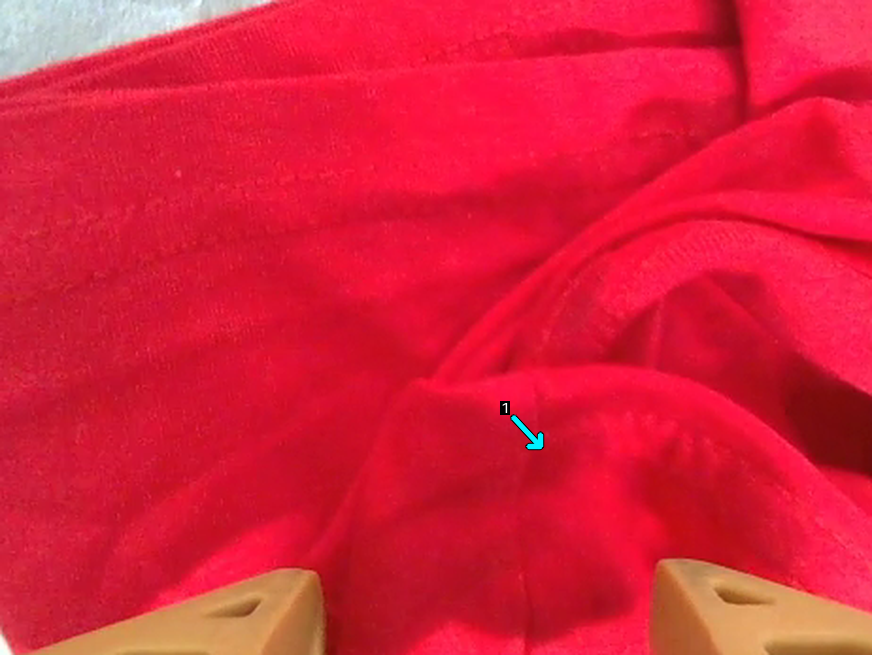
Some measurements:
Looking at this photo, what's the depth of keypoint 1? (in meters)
0.101
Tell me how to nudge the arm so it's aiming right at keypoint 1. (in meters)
0.008 right, 0.013 up
